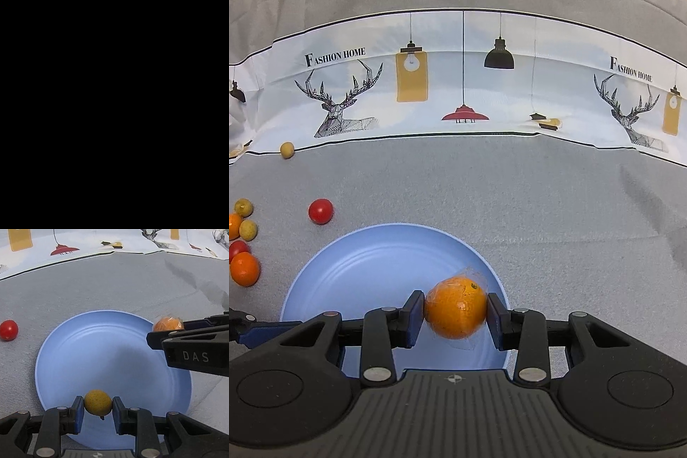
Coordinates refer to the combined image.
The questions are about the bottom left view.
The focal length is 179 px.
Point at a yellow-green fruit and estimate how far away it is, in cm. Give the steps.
Pixel: (98, 405)
Edge pixels: (87, 393), (109, 413)
Apparent size = √((109 − 87)² + (413 − 393)²) = 30 px
True size ≈ 2.5 cm
Depth = focal length × true size / apparent size = 179 × 2.5 / 30 = 14.9 cm
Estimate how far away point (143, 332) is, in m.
0.27
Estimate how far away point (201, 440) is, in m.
0.06
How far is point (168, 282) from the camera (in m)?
0.38
